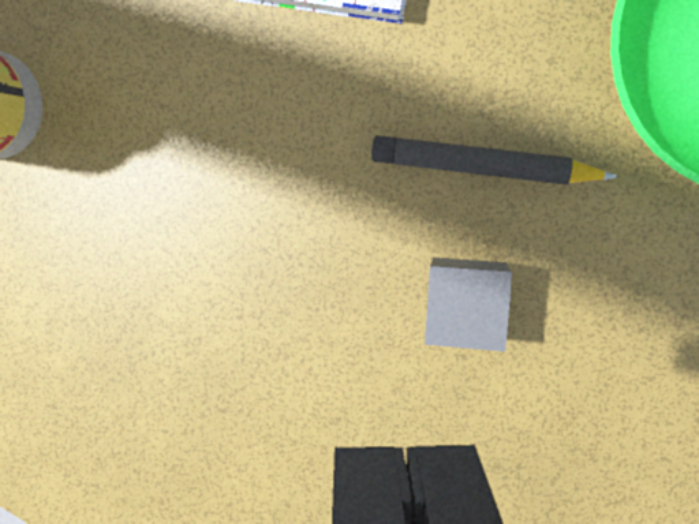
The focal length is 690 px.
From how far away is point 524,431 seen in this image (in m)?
0.338

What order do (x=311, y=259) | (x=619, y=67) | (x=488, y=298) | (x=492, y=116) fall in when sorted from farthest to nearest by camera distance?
(x=311, y=259) → (x=492, y=116) → (x=488, y=298) → (x=619, y=67)

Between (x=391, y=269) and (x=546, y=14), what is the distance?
0.451 ft

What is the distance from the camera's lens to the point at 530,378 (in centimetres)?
33.4

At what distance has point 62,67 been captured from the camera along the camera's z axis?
1.151ft

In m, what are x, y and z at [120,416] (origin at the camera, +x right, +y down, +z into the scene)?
(-0.123, 0.083, 0.370)

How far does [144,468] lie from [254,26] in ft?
0.780

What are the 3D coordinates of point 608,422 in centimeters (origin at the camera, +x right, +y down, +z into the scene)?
(12.4, 7.7, 33.1)

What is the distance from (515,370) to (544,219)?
7.5cm

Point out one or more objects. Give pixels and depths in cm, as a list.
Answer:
- marker [483, 161]: 31.3 cm
- cube [468, 303]: 29.9 cm

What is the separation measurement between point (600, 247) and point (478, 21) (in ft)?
0.391

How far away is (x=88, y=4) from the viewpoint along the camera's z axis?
34.5 cm

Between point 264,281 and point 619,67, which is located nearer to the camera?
point 619,67

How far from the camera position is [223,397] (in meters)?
0.360

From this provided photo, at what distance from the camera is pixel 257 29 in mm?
333

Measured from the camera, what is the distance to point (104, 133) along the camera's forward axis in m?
0.352

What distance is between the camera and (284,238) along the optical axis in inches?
13.55

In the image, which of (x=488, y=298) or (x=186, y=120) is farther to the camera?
(x=186, y=120)
